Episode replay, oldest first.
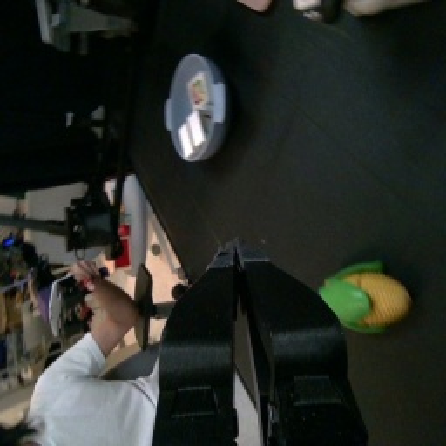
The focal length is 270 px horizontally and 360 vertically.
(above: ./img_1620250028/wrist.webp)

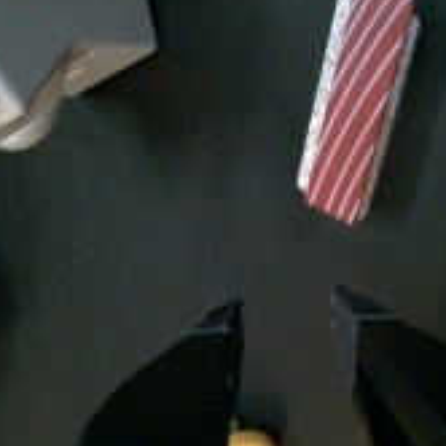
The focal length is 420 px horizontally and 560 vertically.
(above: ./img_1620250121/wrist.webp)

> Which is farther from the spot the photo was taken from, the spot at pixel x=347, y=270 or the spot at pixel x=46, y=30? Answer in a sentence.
When the spot at pixel x=347, y=270 and the spot at pixel x=46, y=30 are compared by camera distance, the farther is the spot at pixel x=347, y=270.
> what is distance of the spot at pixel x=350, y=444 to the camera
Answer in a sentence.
Relative to the camera, the spot at pixel x=350, y=444 sits at a depth of 243 mm.
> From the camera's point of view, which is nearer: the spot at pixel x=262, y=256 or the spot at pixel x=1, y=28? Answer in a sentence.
Measured from the camera, the closer of the spot at pixel x=262, y=256 and the spot at pixel x=1, y=28 is the spot at pixel x=1, y=28.
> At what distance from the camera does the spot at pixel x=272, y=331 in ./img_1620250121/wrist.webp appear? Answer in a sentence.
From the look of it, the spot at pixel x=272, y=331 in ./img_1620250121/wrist.webp is 255 mm from the camera.
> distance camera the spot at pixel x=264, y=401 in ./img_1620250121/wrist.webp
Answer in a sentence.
From the look of it, the spot at pixel x=264, y=401 in ./img_1620250121/wrist.webp is 268 mm from the camera.
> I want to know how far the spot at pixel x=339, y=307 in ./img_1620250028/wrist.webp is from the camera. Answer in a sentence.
The spot at pixel x=339, y=307 in ./img_1620250028/wrist.webp has a depth from the camera of 264 mm.
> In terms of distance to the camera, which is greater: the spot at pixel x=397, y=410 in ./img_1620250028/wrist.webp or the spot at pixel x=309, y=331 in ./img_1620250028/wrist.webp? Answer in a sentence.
Between the spot at pixel x=309, y=331 in ./img_1620250028/wrist.webp and the spot at pixel x=397, y=410 in ./img_1620250028/wrist.webp, the one that lies farther from the camera is the spot at pixel x=397, y=410 in ./img_1620250028/wrist.webp.
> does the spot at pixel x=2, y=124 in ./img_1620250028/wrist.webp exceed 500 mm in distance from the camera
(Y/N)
Y.
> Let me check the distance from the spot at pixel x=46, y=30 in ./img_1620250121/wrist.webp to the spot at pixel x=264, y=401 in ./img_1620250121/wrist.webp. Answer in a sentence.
The actual distance between the spot at pixel x=46, y=30 in ./img_1620250121/wrist.webp and the spot at pixel x=264, y=401 in ./img_1620250121/wrist.webp is close to 195 mm.
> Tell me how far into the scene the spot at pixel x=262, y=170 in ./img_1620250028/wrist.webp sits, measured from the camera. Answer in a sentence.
The spot at pixel x=262, y=170 in ./img_1620250028/wrist.webp is at a depth of 395 mm.
